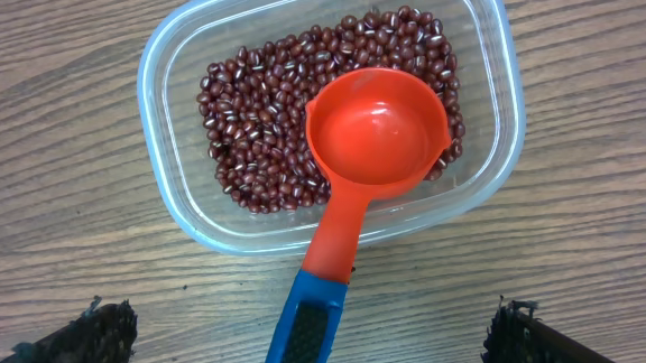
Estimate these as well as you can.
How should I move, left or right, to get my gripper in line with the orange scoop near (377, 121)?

Right.

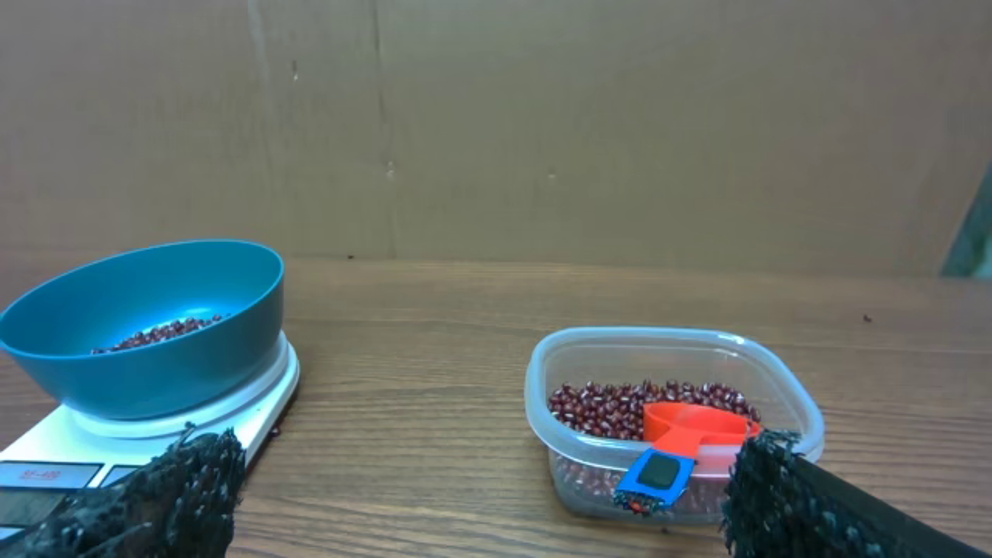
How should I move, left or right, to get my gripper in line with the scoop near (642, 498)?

Right.

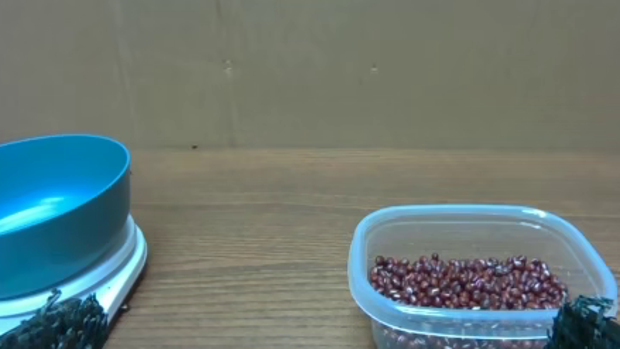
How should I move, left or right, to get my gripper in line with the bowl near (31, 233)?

Left.

